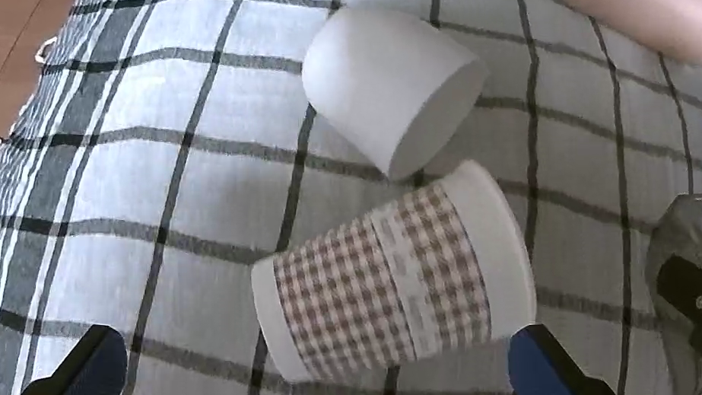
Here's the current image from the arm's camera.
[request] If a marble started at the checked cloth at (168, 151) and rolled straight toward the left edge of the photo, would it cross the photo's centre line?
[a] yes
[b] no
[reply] [b]
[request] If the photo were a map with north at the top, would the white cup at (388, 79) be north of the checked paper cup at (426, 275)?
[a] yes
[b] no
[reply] [a]
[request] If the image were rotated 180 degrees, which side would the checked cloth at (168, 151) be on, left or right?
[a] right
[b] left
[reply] [a]
